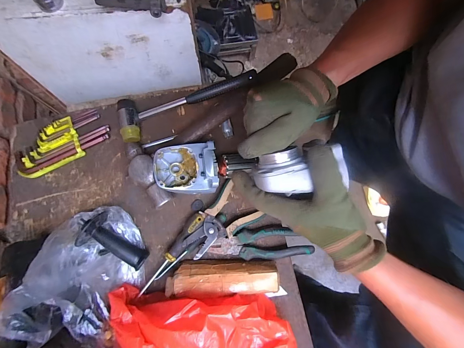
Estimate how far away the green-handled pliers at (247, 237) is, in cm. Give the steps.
Opposite edges: (207, 250), (314, 248)
True size parallel to the image plane ~ 18.8 cm
Apparent size = sqrt((314 - 207)**2 + (250 - 248)**2) = 107 px
Focal length ~ 240 px
Distance = focal length * true size / apparent size = 240 * 18.8 / 107 = 42.2 cm
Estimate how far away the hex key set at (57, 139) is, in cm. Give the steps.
Opposite edges: (16, 170), (109, 126)
True size parallel to the image plane ~ 19.7 cm
Apparent size = sqrt((109 - 16)**2 + (170 - 126)**2) = 103 px
Distance = focal length * true size / apparent size = 240 * 19.7 / 103 = 45.9 cm
